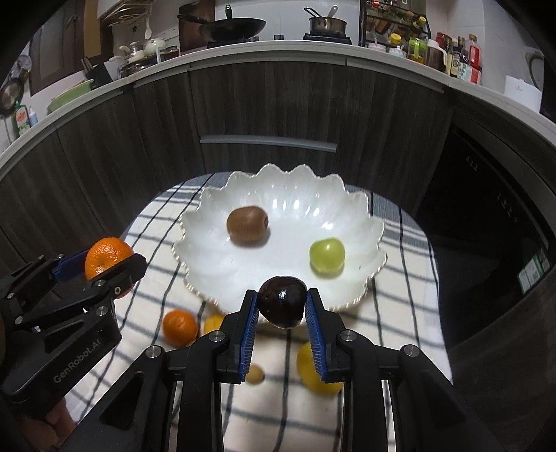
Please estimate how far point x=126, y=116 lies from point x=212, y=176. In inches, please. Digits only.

29.9

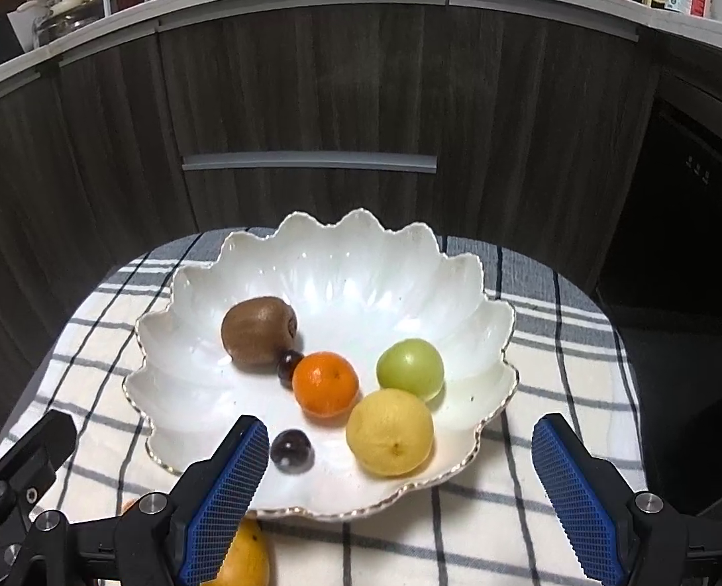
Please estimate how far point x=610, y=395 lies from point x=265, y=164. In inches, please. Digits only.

30.5

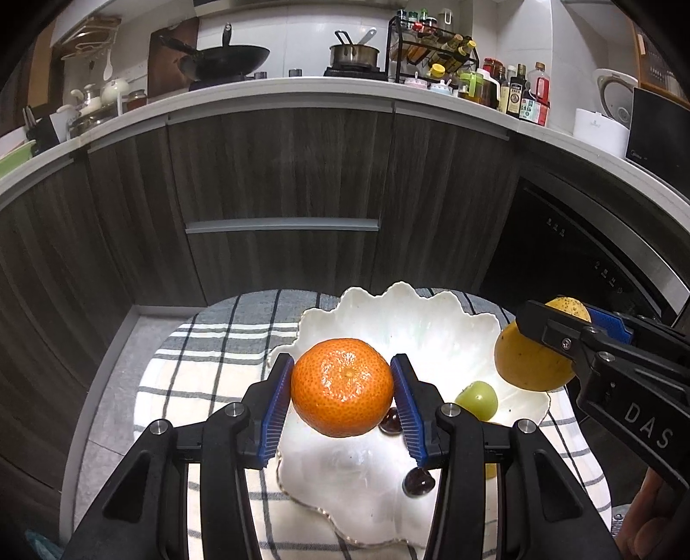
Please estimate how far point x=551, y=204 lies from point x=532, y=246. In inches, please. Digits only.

5.3

